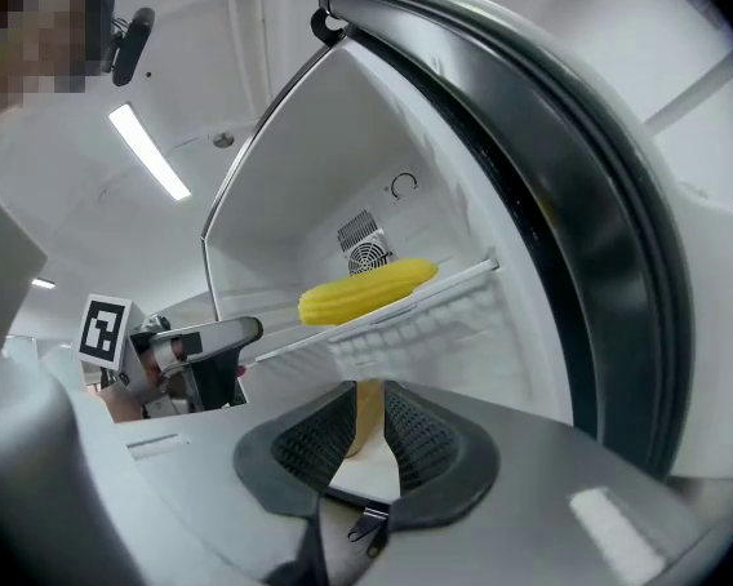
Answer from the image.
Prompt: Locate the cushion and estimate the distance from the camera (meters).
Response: I can't answer that: there isn't a cushion in the photo.

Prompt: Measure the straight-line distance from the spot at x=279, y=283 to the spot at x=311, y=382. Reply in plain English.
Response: Measured point to point, the spot at x=279, y=283 and the spot at x=311, y=382 are 0.216 m apart.

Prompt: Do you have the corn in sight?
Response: yes

